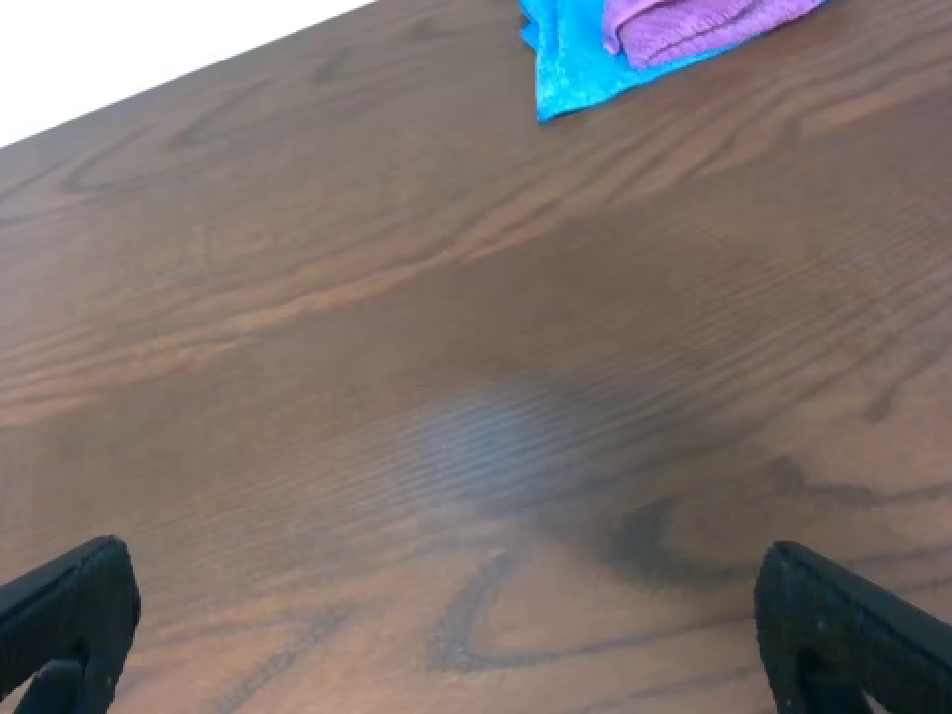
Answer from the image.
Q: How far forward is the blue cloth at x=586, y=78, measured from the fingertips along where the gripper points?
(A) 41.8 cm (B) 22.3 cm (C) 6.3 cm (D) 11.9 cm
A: (A)
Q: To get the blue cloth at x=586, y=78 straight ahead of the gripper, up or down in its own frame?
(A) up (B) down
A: (A)
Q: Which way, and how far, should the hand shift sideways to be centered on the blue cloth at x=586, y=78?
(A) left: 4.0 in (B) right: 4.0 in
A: (B)
